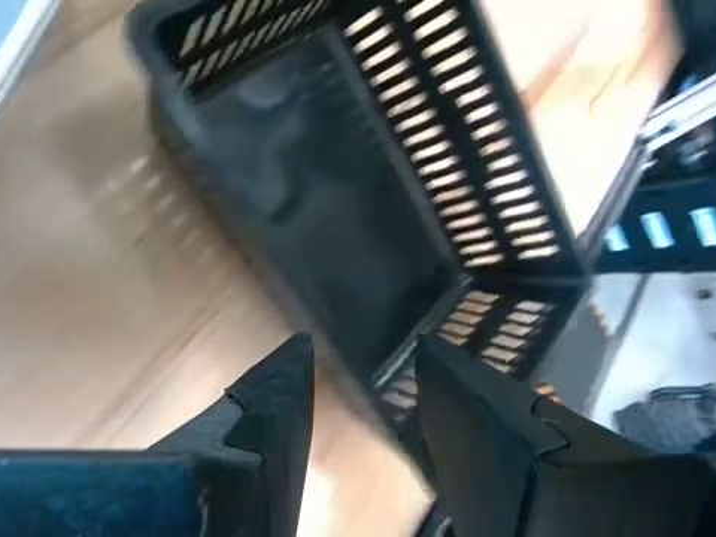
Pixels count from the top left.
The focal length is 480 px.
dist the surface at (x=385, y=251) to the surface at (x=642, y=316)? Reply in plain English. ~97.8 inches
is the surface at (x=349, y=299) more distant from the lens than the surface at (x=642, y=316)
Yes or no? no
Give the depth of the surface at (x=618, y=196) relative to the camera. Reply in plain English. Roughly 13.7 inches from the viewpoint.
